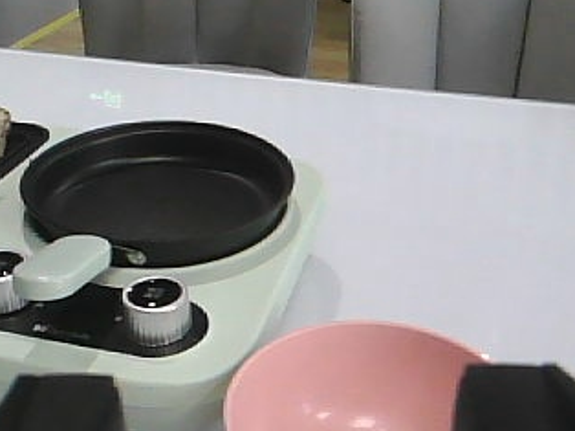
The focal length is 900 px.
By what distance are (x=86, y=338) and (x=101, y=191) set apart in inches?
6.34

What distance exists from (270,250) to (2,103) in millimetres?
446

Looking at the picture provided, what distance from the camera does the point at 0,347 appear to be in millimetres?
422

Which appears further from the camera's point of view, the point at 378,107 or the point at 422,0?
the point at 422,0

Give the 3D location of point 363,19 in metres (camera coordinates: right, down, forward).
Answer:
(0.106, -0.273, 1.253)

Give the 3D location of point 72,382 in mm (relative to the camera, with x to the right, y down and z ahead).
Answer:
(-26, 20, 107)

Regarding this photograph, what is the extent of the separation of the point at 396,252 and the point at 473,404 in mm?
522

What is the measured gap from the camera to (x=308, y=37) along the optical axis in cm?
174.1

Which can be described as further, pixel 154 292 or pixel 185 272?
pixel 185 272

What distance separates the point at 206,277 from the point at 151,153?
15.9 cm

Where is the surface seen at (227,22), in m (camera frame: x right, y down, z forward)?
(-0.120, -0.388, 1.808)

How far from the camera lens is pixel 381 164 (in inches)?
29.57

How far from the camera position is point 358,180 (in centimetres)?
72.2

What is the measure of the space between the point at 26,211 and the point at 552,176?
424 mm

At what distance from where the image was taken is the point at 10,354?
1.372ft

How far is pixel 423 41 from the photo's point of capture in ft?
4.255

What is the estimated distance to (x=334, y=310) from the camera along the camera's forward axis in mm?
561

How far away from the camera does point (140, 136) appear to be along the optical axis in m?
0.605

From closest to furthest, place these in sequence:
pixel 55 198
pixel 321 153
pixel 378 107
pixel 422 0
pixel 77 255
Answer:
pixel 77 255 < pixel 55 198 < pixel 321 153 < pixel 378 107 < pixel 422 0

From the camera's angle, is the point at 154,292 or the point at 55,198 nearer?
the point at 154,292

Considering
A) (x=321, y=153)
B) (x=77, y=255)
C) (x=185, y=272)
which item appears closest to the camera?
(x=77, y=255)

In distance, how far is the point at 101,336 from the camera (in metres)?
0.430

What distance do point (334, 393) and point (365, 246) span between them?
0.204 m
